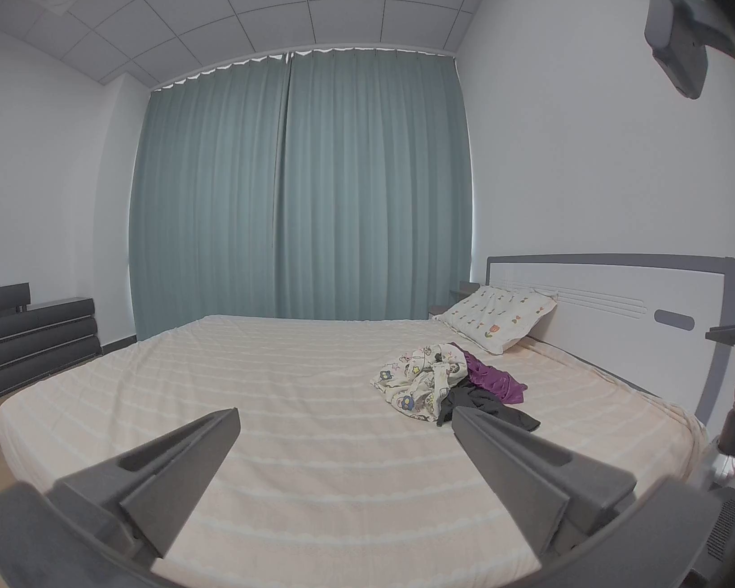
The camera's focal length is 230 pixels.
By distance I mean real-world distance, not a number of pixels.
| pixel column 461, row 310 to pixel column 375, row 307 straight line | 72 cm |
| farther target (pixel column 517, row 159, pixel column 375, row 307) | pixel column 375, row 307 |
| real distance pixel column 332, row 416 to pixel column 517, row 271 | 130 cm |
| distance camera to pixel column 173, row 257 | 176 cm |
| estimated depth of pixel column 461, row 310 | 145 cm |
| farther from lens, pixel column 332, row 416 or pixel column 428, row 89 | pixel column 428, row 89 |
| point-to-point distance pixel column 173, row 257–pixel column 517, row 159 | 286 cm |
